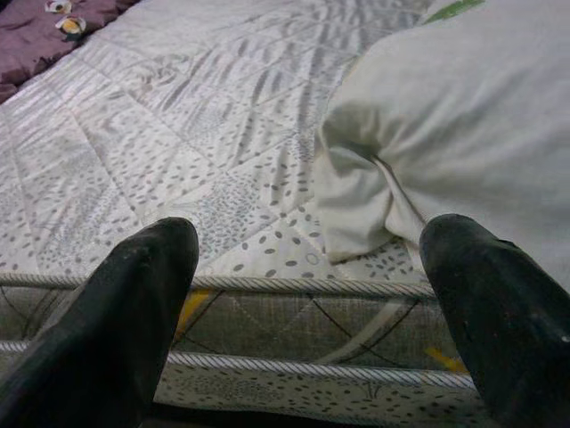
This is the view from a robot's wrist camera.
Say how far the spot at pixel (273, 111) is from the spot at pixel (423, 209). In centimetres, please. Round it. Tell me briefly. About 28 cm, straight-line.
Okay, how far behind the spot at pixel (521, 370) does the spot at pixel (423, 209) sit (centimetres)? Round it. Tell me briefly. by 18 cm
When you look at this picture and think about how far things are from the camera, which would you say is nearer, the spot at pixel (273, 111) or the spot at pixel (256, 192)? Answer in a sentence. Pretty sure it's the spot at pixel (256, 192).
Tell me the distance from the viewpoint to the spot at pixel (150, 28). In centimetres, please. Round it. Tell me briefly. Depth: 91 cm.
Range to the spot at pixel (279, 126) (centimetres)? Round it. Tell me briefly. About 44 cm.
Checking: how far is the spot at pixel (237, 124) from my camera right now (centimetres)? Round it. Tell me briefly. 46 cm, roughly.
